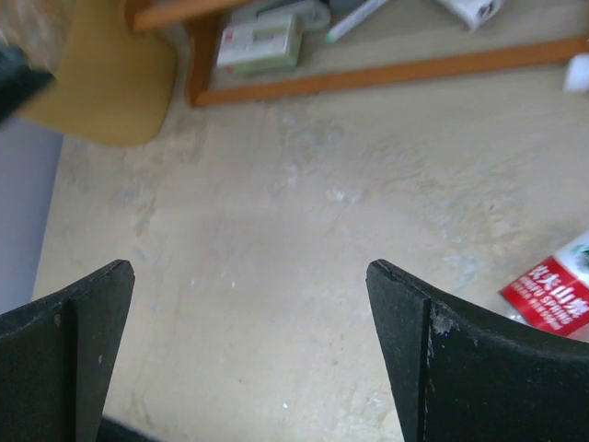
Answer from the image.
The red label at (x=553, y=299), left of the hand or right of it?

Right!

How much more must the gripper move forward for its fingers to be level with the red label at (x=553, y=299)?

About 6.5 cm.

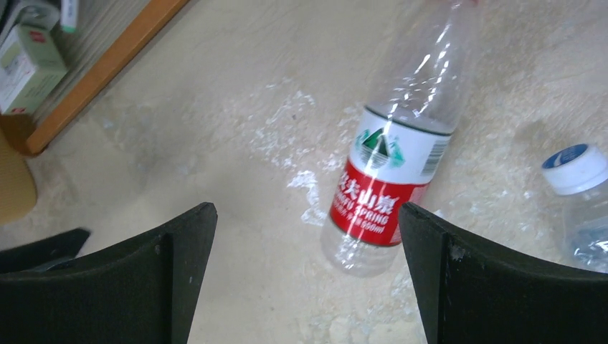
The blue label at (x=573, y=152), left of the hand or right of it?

Right!

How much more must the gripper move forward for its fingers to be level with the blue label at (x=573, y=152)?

About 4.2 cm.

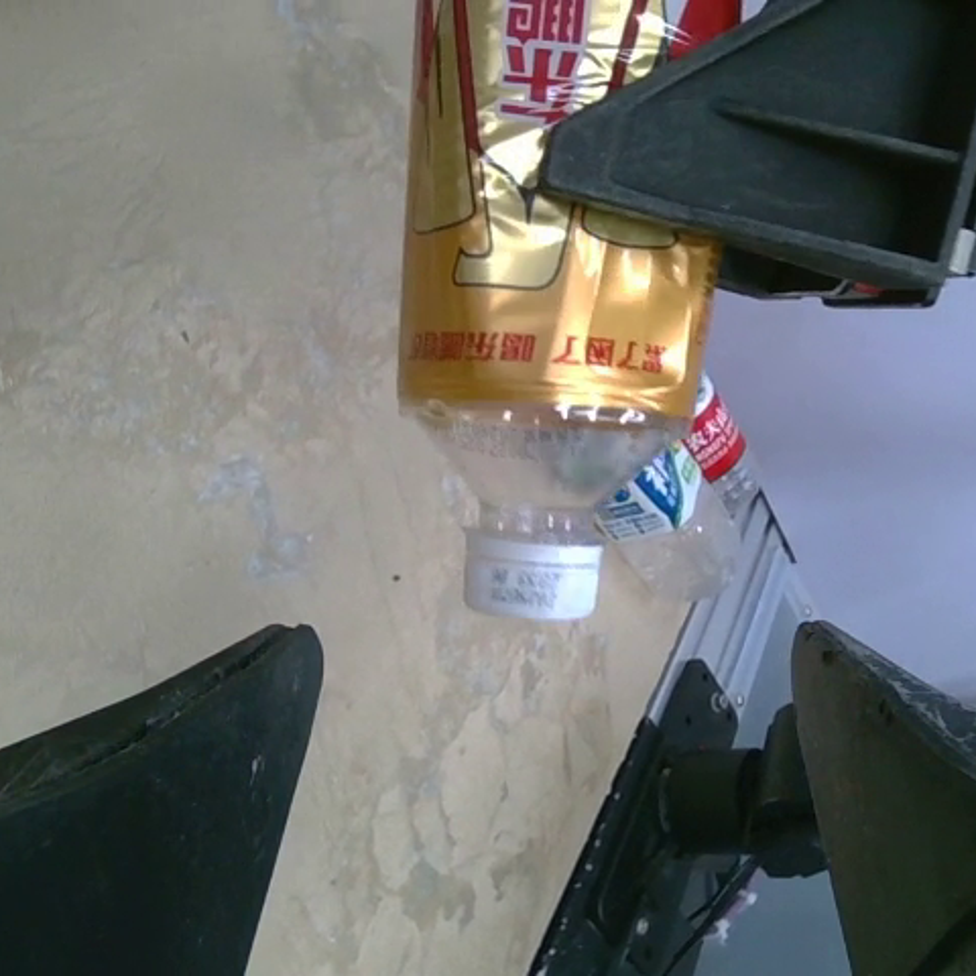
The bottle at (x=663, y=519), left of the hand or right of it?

Right!

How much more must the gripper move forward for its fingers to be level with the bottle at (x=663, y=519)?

About 26.5 cm.

